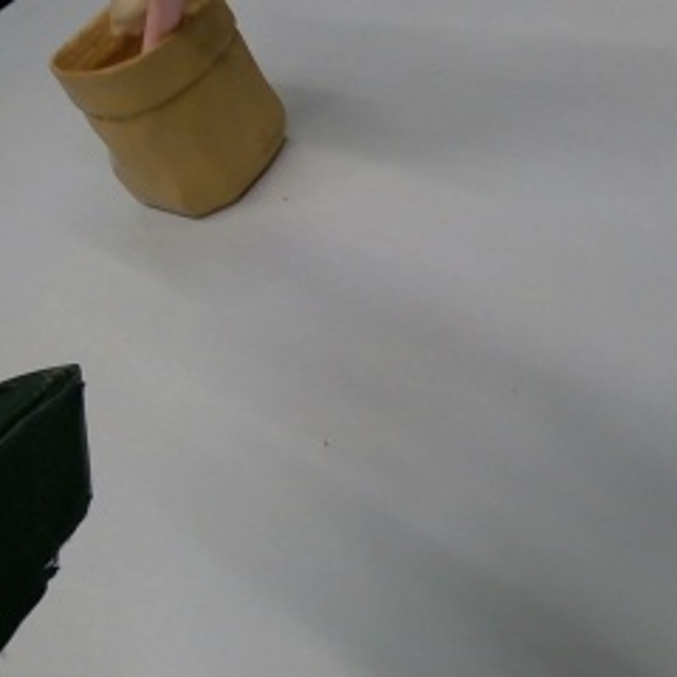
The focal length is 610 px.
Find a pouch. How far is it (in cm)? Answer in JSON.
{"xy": [176, 119], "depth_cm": 24.5}
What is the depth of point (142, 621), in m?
0.179
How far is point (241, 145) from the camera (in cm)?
27.0
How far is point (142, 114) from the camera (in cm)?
23.9
